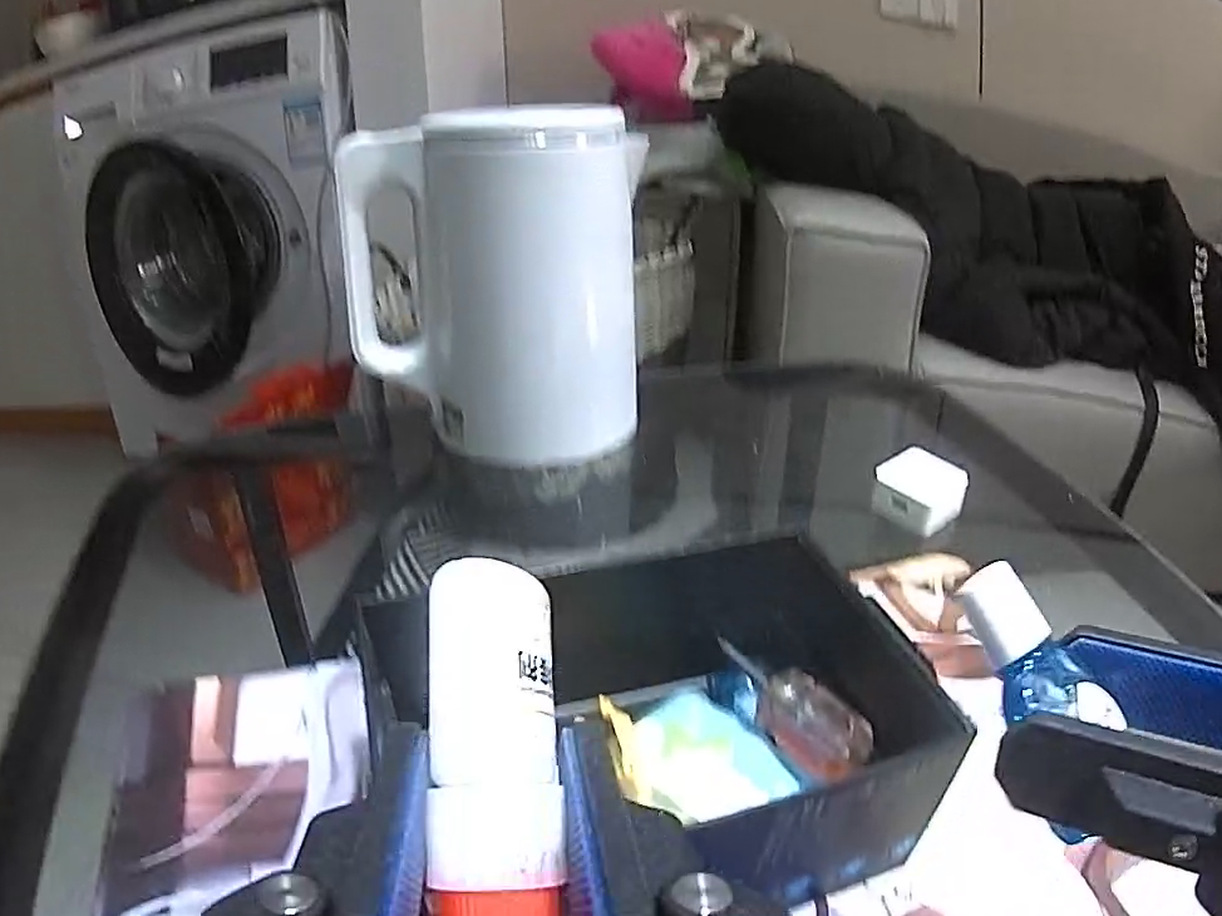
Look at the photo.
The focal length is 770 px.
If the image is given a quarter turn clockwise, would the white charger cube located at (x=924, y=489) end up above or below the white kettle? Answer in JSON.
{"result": "below"}
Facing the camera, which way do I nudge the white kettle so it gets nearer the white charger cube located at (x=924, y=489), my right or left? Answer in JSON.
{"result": "left"}
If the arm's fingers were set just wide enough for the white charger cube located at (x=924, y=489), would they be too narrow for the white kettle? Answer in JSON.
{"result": "yes"}
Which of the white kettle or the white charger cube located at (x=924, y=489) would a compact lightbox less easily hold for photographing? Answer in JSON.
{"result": "the white kettle"}
